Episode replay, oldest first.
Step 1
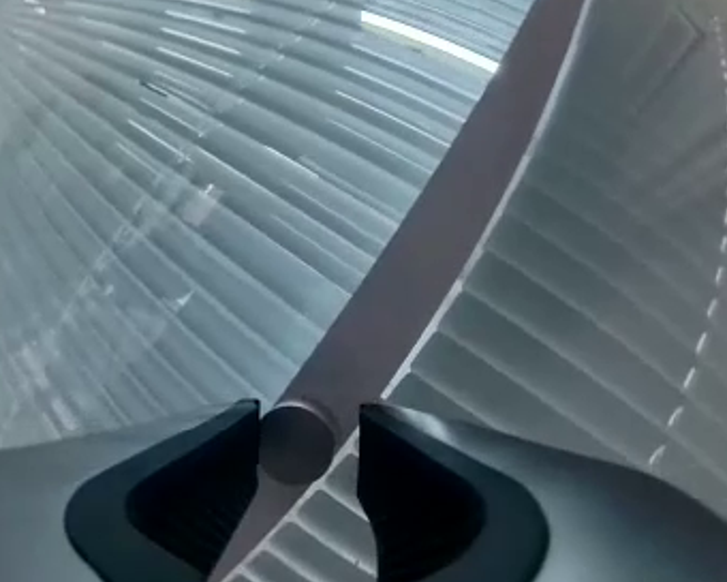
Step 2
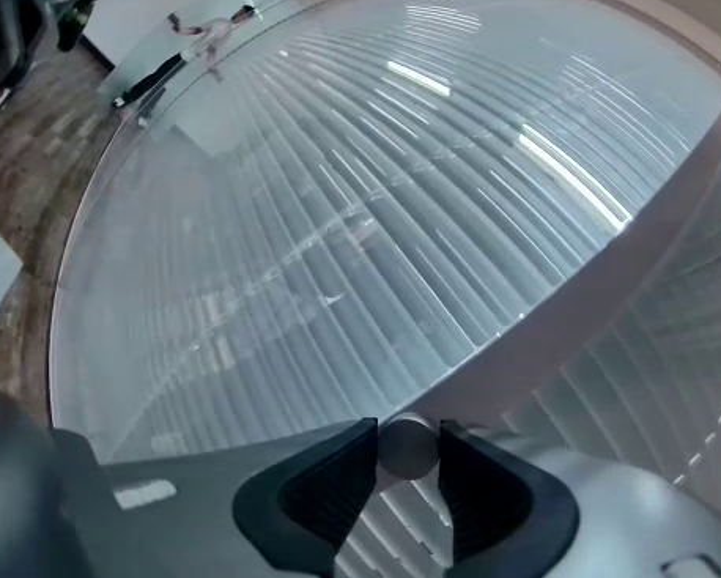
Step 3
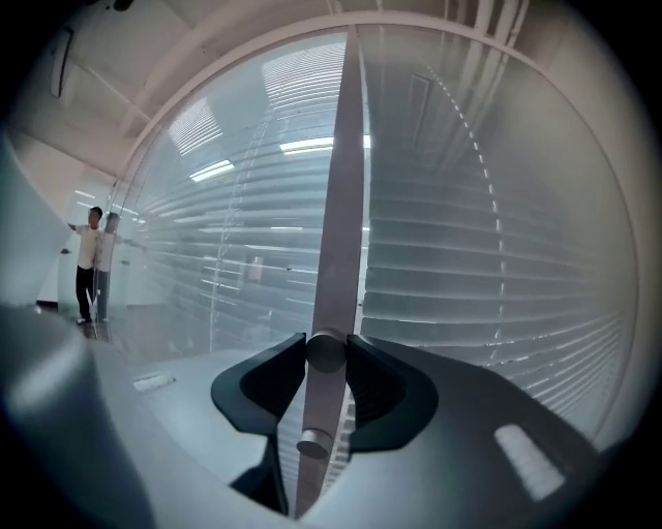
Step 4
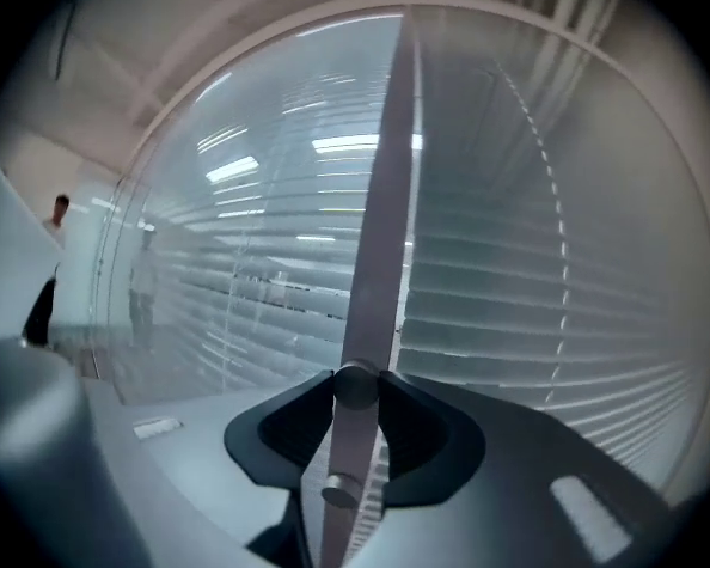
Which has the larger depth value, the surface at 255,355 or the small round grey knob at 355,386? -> The surface at 255,355
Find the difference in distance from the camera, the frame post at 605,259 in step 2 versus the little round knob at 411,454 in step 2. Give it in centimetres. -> Approx. 2.3 centimeters
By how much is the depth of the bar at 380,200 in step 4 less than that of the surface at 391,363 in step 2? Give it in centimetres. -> 4.8 centimeters
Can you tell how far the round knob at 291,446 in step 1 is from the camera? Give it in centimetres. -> Approx. 10.2 centimeters
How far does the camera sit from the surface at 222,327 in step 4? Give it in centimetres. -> Approx. 21.0 centimeters
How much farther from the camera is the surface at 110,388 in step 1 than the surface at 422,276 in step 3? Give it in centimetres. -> 2.9 centimeters
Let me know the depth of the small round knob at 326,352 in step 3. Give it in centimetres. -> Approx. 9.1 centimeters
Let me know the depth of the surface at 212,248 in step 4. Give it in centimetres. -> Approx. 23.1 centimeters
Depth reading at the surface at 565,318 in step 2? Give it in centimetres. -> Approx. 11.4 centimeters
